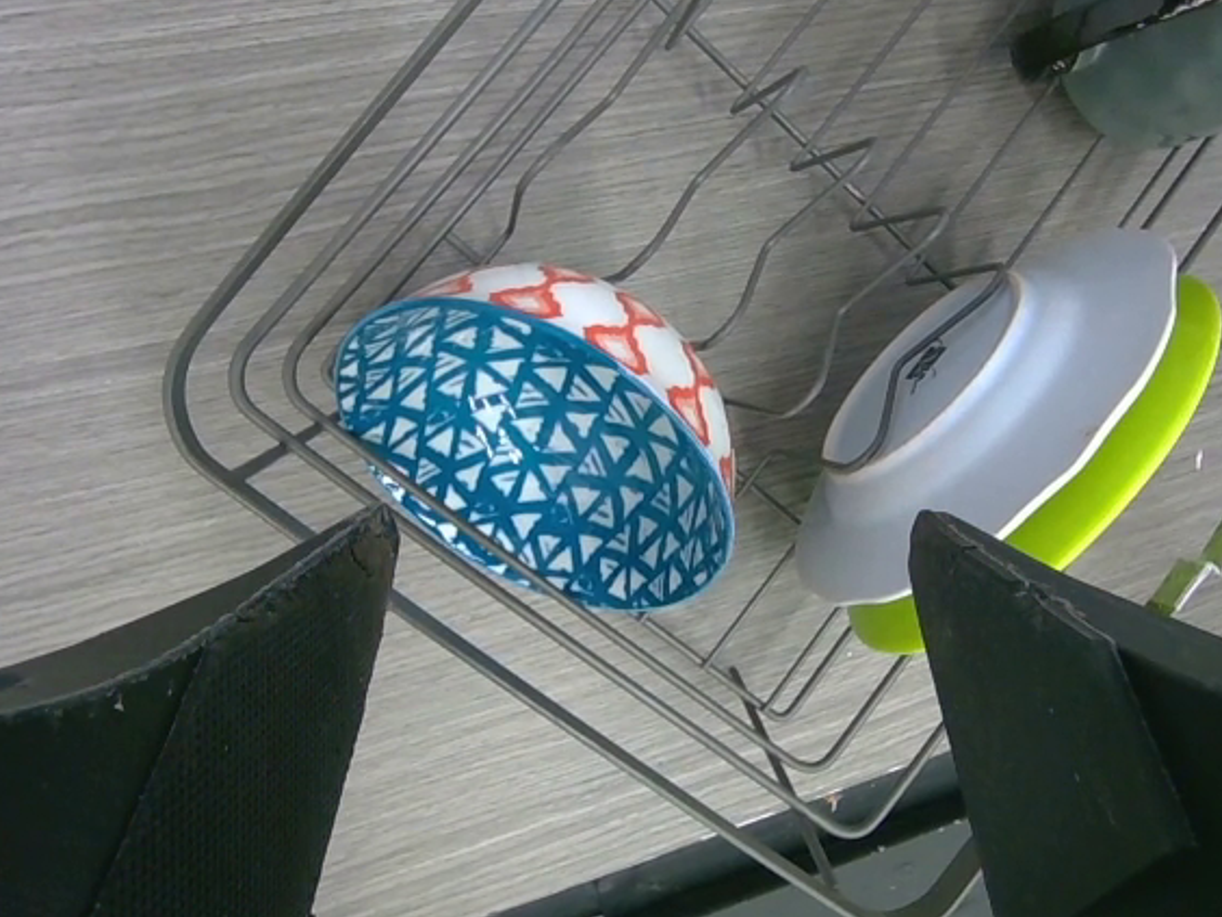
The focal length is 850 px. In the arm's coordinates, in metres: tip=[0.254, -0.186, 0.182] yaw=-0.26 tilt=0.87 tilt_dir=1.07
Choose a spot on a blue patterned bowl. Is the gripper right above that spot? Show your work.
Blue patterned bowl: at (521, 425)
Spot straight below the gripper: (552, 456)
Gap right in the image ≈ -0.010 m
Gap up in the image ≈ 0.010 m
Image right, in the arm's axes = (cos(yaw), sin(yaw)) = (cos(-0.26), sin(-0.26)) = (0.966, -0.257)
Image up, in the arm's axes = (-sin(yaw), cos(yaw)) = (0.257, 0.966)
Move = gap right × image right + gap up × image up = -0.010 × (0.966, -0.257) + 0.010 × (0.257, 0.966) = (-0.007, 0.012) m
Goal = tip + move = (0.254, -0.186) + (-0.007, 0.012) = (0.247, -0.174) m
Distance to move = √((-0.007)² + 0.012²) = 0.014 m
Lined up (within 0.02 m)? 0.014 < 0.02, so yes
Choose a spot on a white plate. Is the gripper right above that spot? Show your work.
White plate: at (1004, 412)
Spot straight below the gripper: (552, 456)
Gap right in the image ≈ 0.104 m
Gap up in the image ≈ 0.016 m
Image right, in the arm's axes = (cos(yaw), sin(yaw)) = (cos(-0.26), sin(-0.26)) = (0.966, -0.257)
Image up, in the arm's axes = (-sin(yaw), cos(yaw)) = (0.257, 0.966)
Move = gap right × image right + gap up × image up = 0.104 × (0.966, -0.257) + 0.016 × (0.257, 0.966) = (0.105, -0.011) m
Goal = tip + move = (0.254, -0.186) + (0.105, -0.011) = (0.359, -0.197) m
Distance to move = √(0.105² + (-0.011)²) = 0.106 m
Lined up (within 0.02 m)? 0.106 ≥ 0.02, so no
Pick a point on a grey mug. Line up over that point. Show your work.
Grey mug: at (1210, 11)
Spot straight below the gripper: (552, 456)
Gap right in the image ≈ 0.198 m
Gap up in the image ≈ 0.141 m
Image right, in the arm's axes = (cos(yaw), sin(yaw)) = (cos(-0.26), sin(-0.26)) = (0.966, -0.257)
Image up, in the arm's axes = (-sin(yaw), cos(yaw)) = (0.257, 0.966)
Move = gap right × image right + gap up × image up = 0.198 × (0.966, -0.257) + 0.141 × (0.257, 0.966) = (0.228, 0.085) m
Goal = tip + move = (0.254, -0.186) + (0.228, 0.085) = (0.482, -0.101) m
Distance to move = √(0.228² + 0.085²) = 0.243 m
Lined up before the move (within 0.02 m)? 0.243 ≥ 0.02, so no
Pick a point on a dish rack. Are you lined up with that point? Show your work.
Dish rack: at (898, 209)
Spot straight below the gripper: (552, 456)
Gap right in the image ≈ 0.143 m
Gap up in the image ≈ 0.094 m
Image right, in the arm's axes = (cos(yaw), sin(yaw)) = (cos(-0.26), sin(-0.26)) = (0.966, -0.257)
Image up, in the arm's axes = (-sin(yaw), cos(yaw)) = (0.257, 0.966)
Move = gap right × image right + gap up × image up = 0.143 × (0.966, -0.257) + 0.094 × (0.257, 0.966) = (0.162, 0.054) m
Goal = tip + move = (0.254, -0.186) + (0.162, 0.054) = (0.416, -0.132) m
Distance to move = √(0.162² + 0.054²) = 0.171 m
Lined up (within 0.02 m)? 0.171 ≥ 0.02, so no
